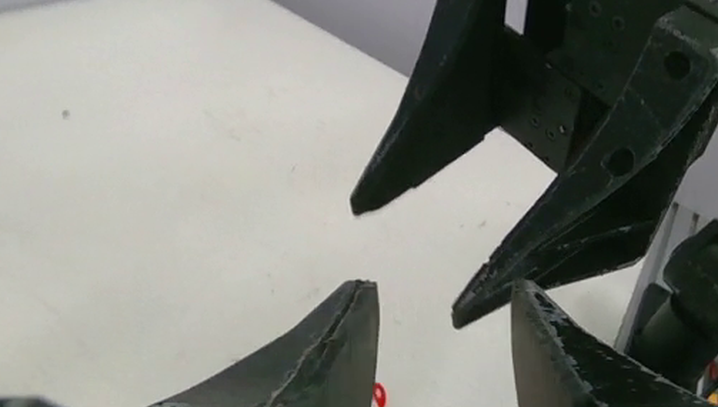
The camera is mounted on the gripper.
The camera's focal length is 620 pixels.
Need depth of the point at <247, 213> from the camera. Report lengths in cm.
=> Approximately 55.2 centimetres
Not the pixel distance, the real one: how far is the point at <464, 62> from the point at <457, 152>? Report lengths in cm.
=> Approximately 4.5 centimetres
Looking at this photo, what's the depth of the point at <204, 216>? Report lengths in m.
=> Approximately 0.539 metres
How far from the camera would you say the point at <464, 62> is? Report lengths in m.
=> Approximately 0.224 metres
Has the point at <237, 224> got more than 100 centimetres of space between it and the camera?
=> No
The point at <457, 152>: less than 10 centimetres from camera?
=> No
